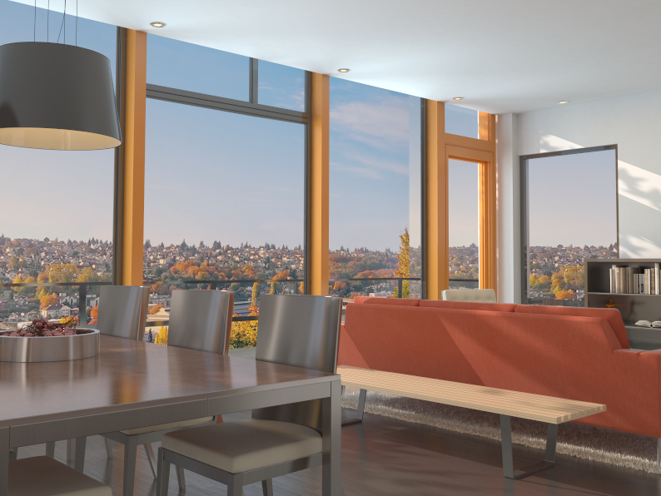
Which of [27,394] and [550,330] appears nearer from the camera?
[27,394]

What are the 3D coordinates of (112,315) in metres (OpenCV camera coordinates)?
(-1.20, 0.37, 4.08)

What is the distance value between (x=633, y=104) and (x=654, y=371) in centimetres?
589

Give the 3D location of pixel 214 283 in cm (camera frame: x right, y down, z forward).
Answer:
(-114, 34, 722)

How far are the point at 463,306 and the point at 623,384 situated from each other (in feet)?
3.71

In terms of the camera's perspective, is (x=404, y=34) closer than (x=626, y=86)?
Yes

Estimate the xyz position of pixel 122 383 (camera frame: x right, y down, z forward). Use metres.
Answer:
(-0.66, 0.43, 2.36)

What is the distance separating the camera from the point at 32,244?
602 cm

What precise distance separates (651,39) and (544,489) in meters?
4.74

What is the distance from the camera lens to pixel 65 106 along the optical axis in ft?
9.23

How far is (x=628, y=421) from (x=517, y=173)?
6.40 m

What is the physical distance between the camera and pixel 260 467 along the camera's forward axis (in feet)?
8.01

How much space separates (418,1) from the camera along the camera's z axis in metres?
5.73

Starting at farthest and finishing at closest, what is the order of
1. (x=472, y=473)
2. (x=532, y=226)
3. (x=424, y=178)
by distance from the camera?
(x=532, y=226)
(x=424, y=178)
(x=472, y=473)

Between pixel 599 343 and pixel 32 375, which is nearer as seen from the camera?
pixel 32 375

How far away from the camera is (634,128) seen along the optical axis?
8879mm

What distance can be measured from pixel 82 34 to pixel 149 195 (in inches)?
59.7

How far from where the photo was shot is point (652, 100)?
28.6 feet

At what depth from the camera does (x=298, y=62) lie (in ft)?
24.5

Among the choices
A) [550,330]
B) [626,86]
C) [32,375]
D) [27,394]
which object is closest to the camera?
[27,394]

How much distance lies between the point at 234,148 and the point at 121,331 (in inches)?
144

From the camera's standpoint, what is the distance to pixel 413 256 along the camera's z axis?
9223 millimetres

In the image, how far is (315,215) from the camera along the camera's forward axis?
800cm
